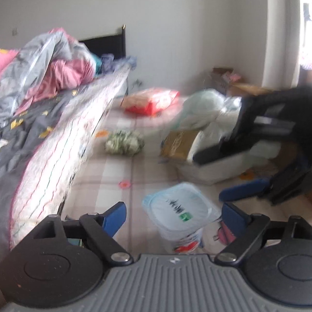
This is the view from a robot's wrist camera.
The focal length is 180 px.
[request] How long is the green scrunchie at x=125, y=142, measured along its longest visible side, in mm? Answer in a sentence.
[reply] The actual length of the green scrunchie at x=125, y=142 is close to 81 millimeters.
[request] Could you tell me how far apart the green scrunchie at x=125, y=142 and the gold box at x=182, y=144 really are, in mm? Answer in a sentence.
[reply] The real-world distance between the green scrunchie at x=125, y=142 and the gold box at x=182, y=144 is approximately 117 millimeters.
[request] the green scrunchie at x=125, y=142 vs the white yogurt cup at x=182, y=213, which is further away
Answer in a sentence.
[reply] Of the green scrunchie at x=125, y=142 and the white yogurt cup at x=182, y=213, the one farther from the camera is the green scrunchie.
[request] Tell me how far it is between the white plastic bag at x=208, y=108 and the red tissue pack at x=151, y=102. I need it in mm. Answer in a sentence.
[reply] The distance separating the white plastic bag at x=208, y=108 and the red tissue pack at x=151, y=102 is roughly 254 millimeters.
